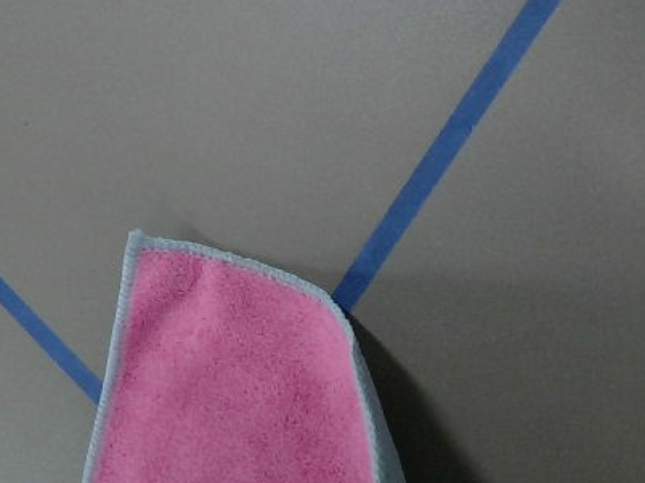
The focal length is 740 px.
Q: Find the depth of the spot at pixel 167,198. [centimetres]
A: 33.0cm
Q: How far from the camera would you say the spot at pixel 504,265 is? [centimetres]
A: 26.3cm
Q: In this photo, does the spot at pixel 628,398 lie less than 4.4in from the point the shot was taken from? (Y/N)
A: N
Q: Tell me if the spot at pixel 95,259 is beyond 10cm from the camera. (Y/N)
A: Y
